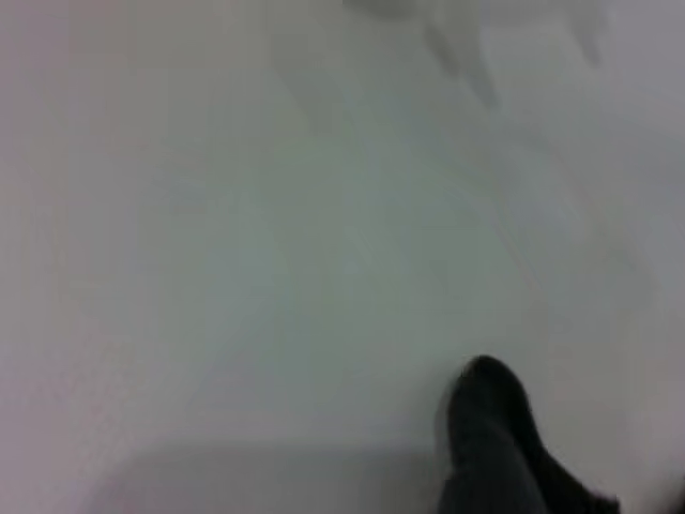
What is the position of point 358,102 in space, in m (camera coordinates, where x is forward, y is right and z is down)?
(0.210, 0.003, -0.051)

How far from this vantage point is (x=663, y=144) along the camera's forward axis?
0.299m

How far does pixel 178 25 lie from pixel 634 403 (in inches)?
8.09

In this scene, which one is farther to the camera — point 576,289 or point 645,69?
point 645,69

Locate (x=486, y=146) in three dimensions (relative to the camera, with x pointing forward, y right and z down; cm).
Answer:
(23.7, 5.0, -4.1)

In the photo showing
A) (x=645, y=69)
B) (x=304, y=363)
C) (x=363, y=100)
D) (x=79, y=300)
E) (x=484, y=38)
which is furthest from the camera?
(x=645, y=69)

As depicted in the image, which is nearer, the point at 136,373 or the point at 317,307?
the point at 136,373

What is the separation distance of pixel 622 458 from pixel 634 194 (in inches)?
4.33

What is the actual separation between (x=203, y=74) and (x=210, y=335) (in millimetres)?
74

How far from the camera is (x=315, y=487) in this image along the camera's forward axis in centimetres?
17.2

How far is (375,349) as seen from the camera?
0.628 ft

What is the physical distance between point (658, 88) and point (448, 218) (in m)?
0.158

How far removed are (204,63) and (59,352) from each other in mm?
88

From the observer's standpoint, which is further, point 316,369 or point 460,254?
point 460,254

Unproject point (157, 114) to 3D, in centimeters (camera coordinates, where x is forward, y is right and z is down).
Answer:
(17.4, -5.1, -3.9)

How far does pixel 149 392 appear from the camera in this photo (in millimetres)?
156

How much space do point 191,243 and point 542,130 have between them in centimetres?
15.2

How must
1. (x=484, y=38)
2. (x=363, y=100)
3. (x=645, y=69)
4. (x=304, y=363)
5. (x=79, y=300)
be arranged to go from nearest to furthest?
(x=79, y=300) → (x=304, y=363) → (x=363, y=100) → (x=484, y=38) → (x=645, y=69)

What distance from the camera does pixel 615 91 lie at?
0.289m

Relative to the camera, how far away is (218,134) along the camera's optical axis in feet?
0.596

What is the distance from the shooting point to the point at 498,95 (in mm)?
247

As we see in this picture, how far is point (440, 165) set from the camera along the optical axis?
0.223 meters

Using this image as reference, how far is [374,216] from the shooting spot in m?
0.203
